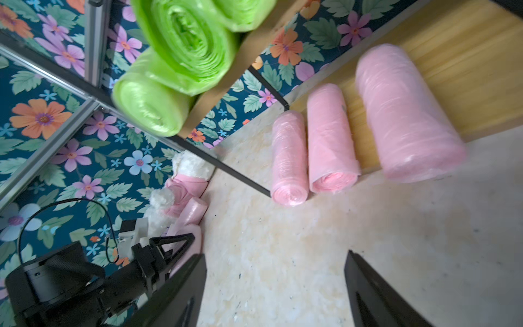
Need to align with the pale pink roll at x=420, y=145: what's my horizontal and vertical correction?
About 0.108 metres to the right and 0.037 metres up.
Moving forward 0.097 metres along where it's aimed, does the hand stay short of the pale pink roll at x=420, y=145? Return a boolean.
false
